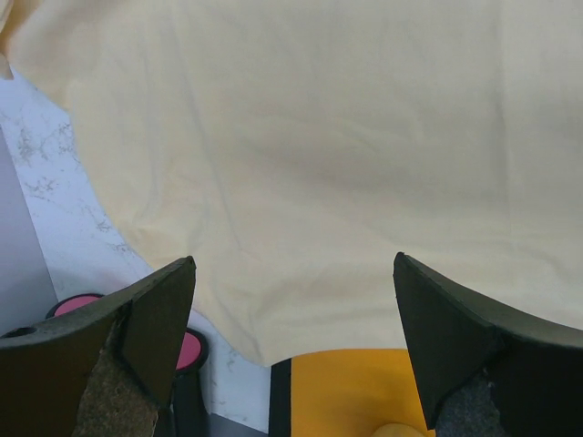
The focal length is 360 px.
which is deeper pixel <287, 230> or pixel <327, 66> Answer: pixel <287, 230>
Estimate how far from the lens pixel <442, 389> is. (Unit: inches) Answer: 4.0
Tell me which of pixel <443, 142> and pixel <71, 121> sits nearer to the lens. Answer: pixel <443, 142>
